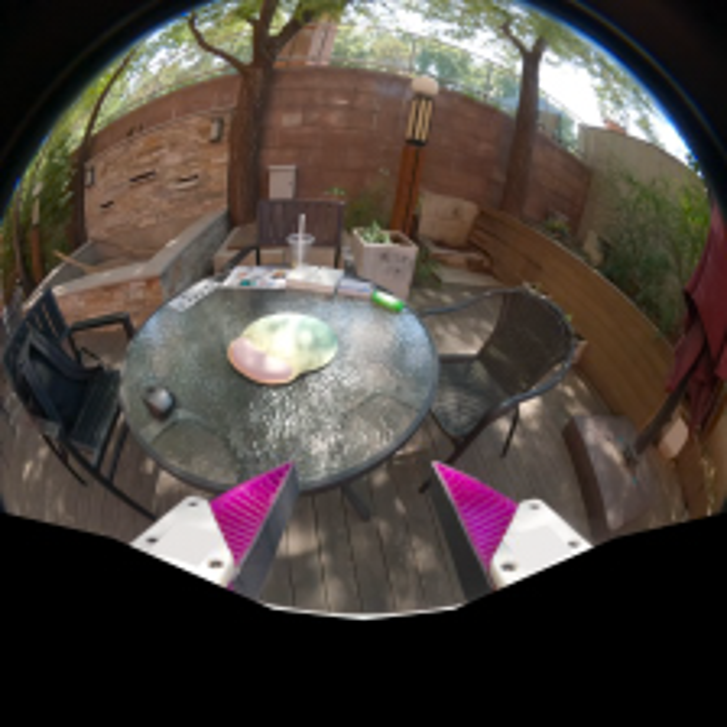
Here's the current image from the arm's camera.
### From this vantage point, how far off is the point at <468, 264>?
327 centimeters

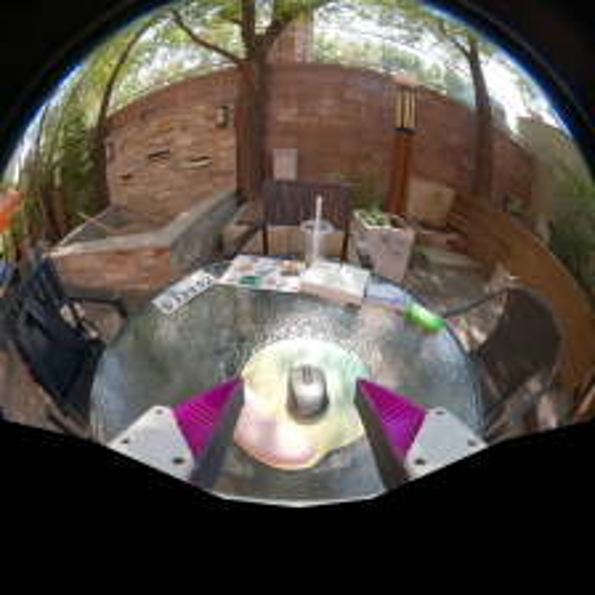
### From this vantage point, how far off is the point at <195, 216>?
192 centimeters

